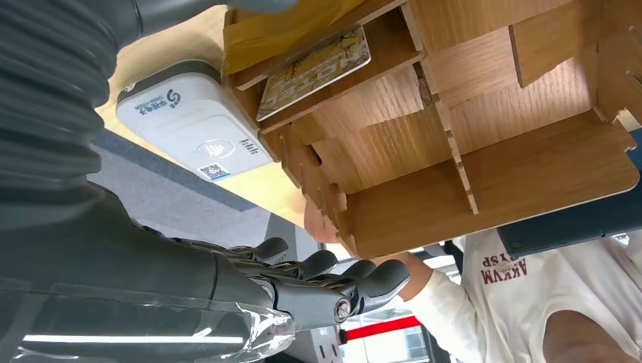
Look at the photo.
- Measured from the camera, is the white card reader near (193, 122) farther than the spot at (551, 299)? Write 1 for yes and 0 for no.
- 0
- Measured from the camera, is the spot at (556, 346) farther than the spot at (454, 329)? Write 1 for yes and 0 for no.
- 0
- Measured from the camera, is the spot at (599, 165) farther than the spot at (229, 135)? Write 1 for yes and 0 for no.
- 0
